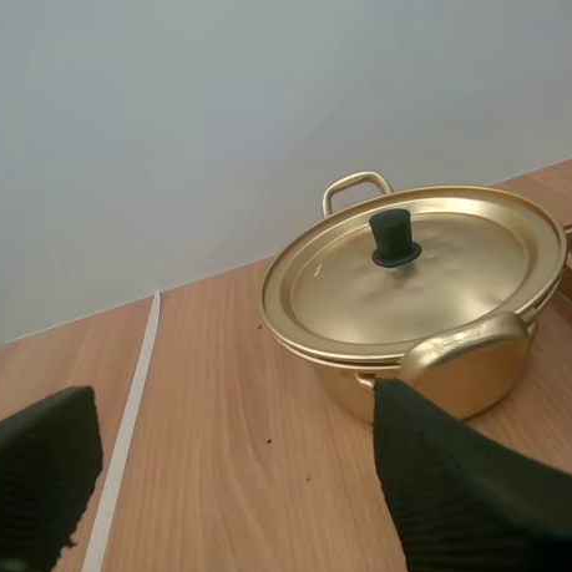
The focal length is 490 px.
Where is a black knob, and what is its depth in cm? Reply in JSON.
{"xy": [396, 249], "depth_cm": 26.6}
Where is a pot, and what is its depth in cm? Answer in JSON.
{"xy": [421, 287], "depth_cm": 25.0}
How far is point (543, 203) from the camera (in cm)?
42.2
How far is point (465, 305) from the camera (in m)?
0.23
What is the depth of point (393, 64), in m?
0.41
